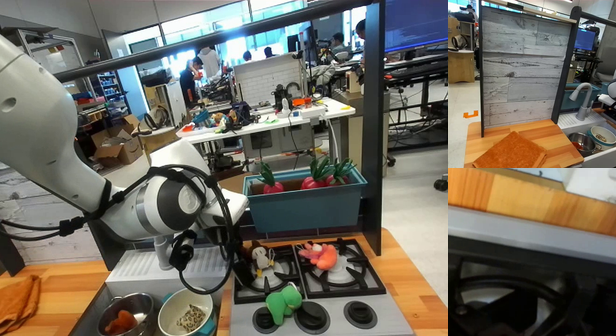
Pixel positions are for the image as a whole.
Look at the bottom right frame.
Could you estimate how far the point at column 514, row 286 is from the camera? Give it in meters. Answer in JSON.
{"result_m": 0.137}
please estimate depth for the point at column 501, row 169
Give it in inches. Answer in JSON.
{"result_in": 5.2}
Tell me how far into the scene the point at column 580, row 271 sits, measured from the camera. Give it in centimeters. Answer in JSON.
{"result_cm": 13.4}
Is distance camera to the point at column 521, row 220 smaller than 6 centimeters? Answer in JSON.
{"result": false}
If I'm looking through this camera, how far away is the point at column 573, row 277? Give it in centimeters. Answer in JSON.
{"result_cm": 13.5}
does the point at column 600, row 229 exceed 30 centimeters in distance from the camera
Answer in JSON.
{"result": false}
